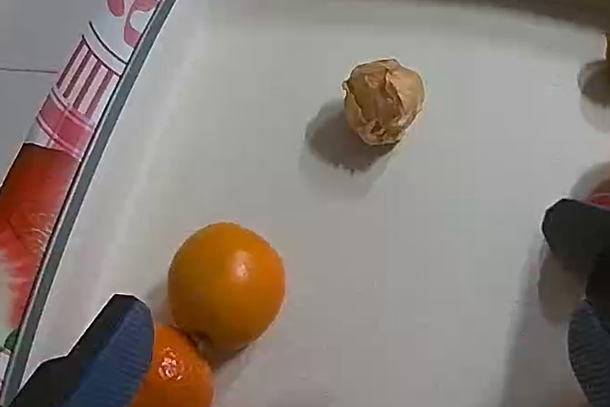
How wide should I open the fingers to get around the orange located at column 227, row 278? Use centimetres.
3 cm
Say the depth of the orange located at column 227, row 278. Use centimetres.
15 cm
